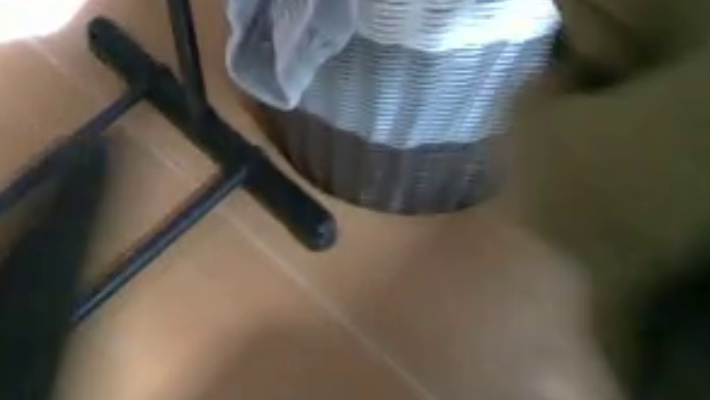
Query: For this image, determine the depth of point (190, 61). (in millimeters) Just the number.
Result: 770
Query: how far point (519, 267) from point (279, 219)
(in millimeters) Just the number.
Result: 253
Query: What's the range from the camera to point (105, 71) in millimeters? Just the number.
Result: 923
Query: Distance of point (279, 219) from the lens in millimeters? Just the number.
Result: 833
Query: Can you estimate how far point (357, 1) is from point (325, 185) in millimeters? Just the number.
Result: 375
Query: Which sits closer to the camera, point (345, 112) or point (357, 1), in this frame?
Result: point (357, 1)
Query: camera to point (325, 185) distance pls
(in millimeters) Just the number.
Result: 839
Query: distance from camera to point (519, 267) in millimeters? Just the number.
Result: 835
